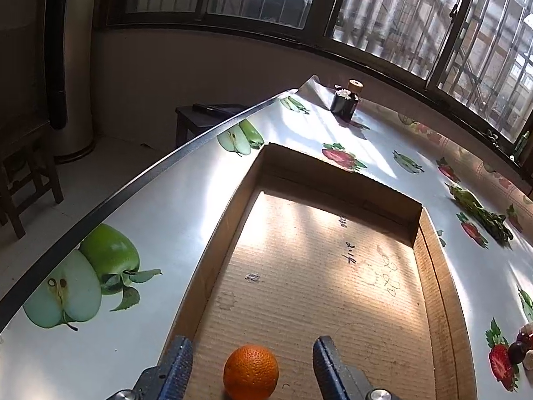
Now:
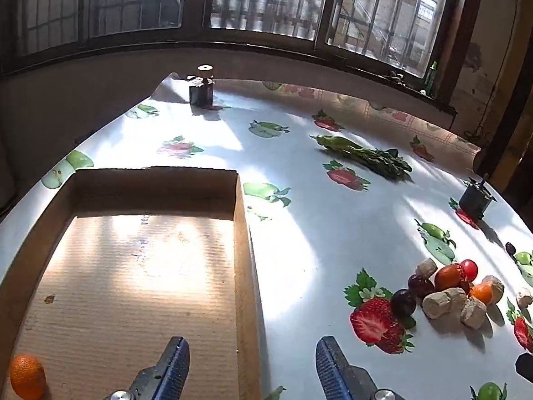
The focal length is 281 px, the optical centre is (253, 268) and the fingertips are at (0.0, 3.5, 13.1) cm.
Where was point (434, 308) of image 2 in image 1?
[532, 362]
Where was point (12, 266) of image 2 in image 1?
[219, 228]
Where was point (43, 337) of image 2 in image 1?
[249, 323]
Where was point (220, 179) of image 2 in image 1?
[404, 205]
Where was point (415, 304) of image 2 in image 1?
[525, 355]
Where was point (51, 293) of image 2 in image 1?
[255, 272]
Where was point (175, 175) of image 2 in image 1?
[368, 186]
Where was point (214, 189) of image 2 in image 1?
[394, 212]
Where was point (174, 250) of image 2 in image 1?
[378, 262]
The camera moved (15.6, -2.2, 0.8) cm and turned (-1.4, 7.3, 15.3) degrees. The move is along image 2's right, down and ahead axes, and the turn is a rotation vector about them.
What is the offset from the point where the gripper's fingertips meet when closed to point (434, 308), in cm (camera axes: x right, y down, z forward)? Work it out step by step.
Match in image 1: (532, 362)
Lens distortion: too large to triangulate
Depth by eye ≈ 23.9 cm
Right of the camera ≈ 18.3 cm
Down from the camera ≈ 4.0 cm
Offset = (right, down, depth) - fingertips = (18.3, 4.0, 23.9) - (0.0, 3.5, 13.1) = (18.3, 0.5, 10.8) cm
Would closing now pinch that exact spot? no
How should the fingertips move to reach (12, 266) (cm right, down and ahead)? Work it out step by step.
Match in image 1: (219, 228)
Lens distortion: too large to triangulate
Depth by eye ≈ 17.8 cm
Right of the camera ≈ -21.0 cm
Down from the camera ≈ -0.2 cm
Offset = (right, down, depth) - fingertips = (-21.0, -0.2, 17.8) - (0.0, 3.5, 13.1) = (-21.0, -3.7, 4.7) cm
Would closing now pinch that exact spot? no
